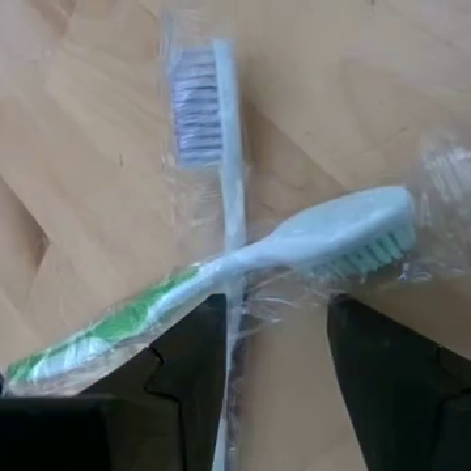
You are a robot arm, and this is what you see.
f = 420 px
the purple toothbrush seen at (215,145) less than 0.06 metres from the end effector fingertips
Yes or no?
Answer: Yes
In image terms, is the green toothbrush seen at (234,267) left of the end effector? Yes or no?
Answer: Yes
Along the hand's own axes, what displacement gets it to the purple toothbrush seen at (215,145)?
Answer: Left 0.016 metres, up 0.039 metres and forward 0.014 metres
